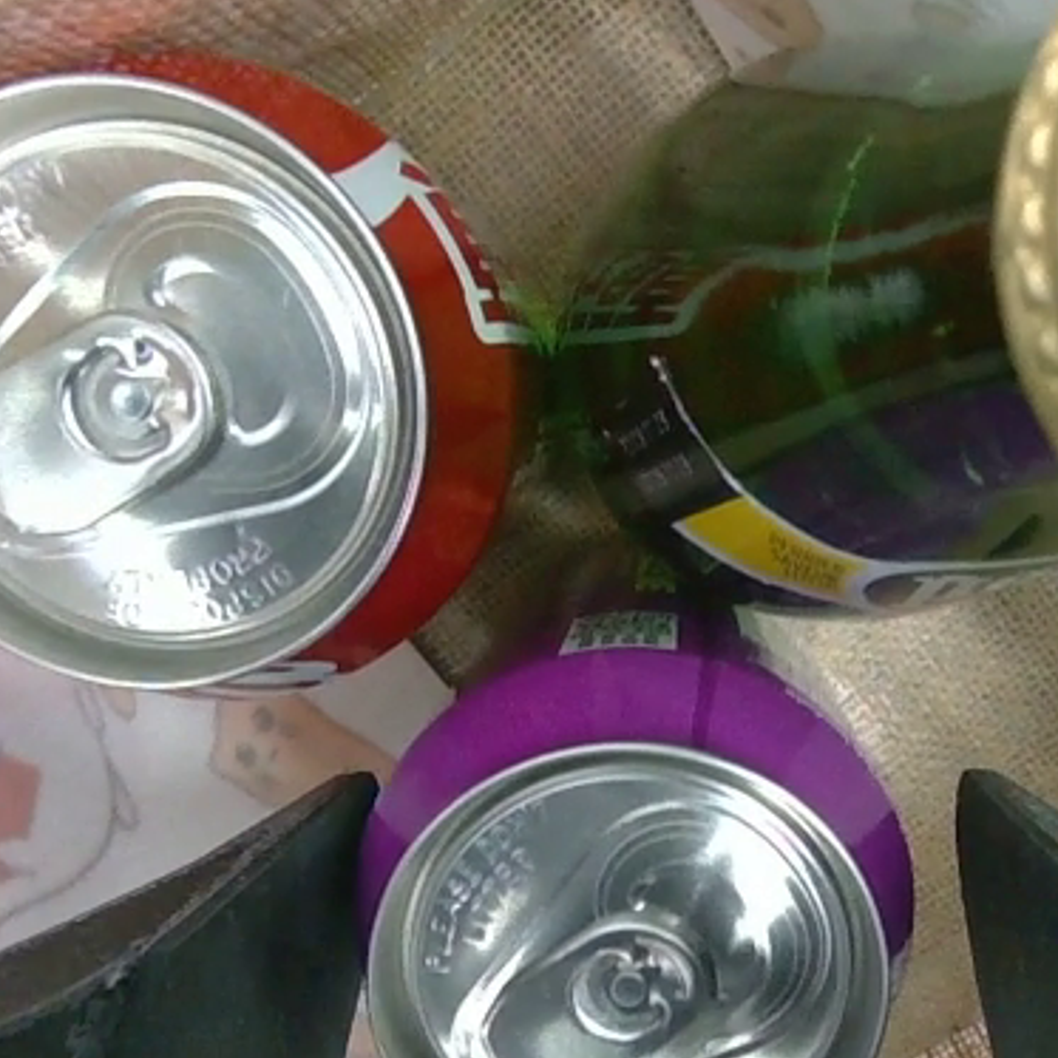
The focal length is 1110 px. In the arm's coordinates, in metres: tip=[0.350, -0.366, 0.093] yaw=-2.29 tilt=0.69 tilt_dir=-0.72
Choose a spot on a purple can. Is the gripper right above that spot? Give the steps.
Purple can: pixel (642, 889)
Going straight down, the gripper lands at: (662, 789)
Gap right in the image ≈ -0.001 m
Gap up in the image ≈ 0.006 m, after correcting for the viewing angle (in raw pixels, the point is below the landing spot)
Image right, in the arm's axes = (cos(yaw), sin(yaw)) = (cos(-2.29), sin(-2.29)) = (-0.659, -0.752)
Image up, in the arm's axes = (-sin(yaw), cos(yaw)) = (0.752, -0.659)
Move = gap right · image right + gap up · image up = -0.001 · (-0.659, -0.752) + 0.006 · (0.752, -0.659) = (0.005, -0.003) m
New position = tip + move = (0.350, -0.366) + (0.005, -0.003) = (0.355, -0.369) m
Distance to move = √(0.005² + (-0.003)²) = 0.006 m
Lined up (within 0.02 m)? 0.006 < 0.02, so yes
